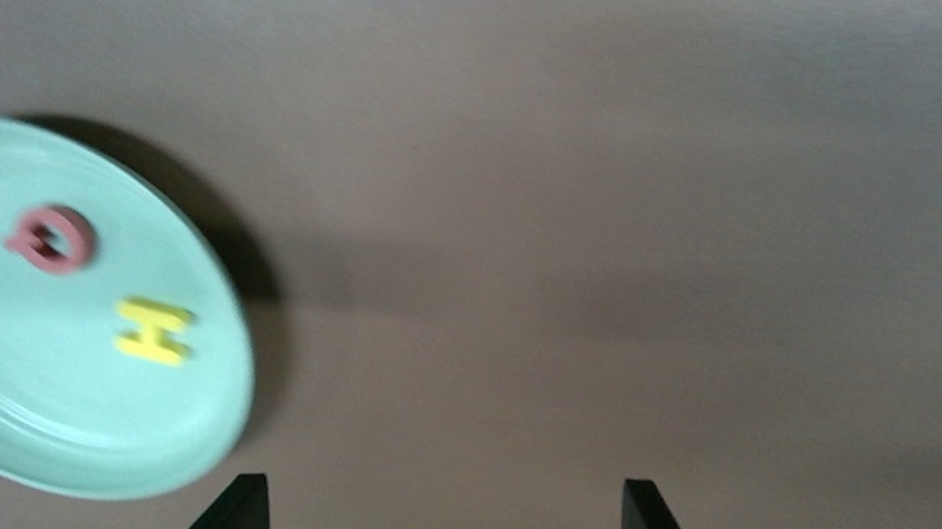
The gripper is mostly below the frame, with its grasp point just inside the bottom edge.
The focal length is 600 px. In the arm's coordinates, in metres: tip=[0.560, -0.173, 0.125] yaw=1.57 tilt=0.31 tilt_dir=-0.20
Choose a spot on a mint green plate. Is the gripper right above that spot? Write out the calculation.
Mint green plate: at (88, 418)
Spot straight below the gripper: (478, 306)
Offset right in the image ≈ -0.211 m
Offset up in the image ≈ -0.065 m
Image right, in the arm's axes = (cos(yaw), sin(yaw)) = (cos(1.57), sin(1.57)) = (0.001, 1.000)
Image up, in the arm's axes = (-sin(yaw), cos(yaw)) = (-1.000, 0.001)
Move = offset right × image right + offset up × image up = -0.211 × (0.001, 1.000) + (-0.065) × (-1.000, 0.001) = (0.065, -0.211) m
Target = tip + move = (0.560, -0.173) + (0.065, -0.211) = (0.625, -0.384) m
Length of the move = √(0.065² + (-0.211)²) = 0.221 m
Lined up (within 0.02 m)? 0.221 ≥ 0.02, so no
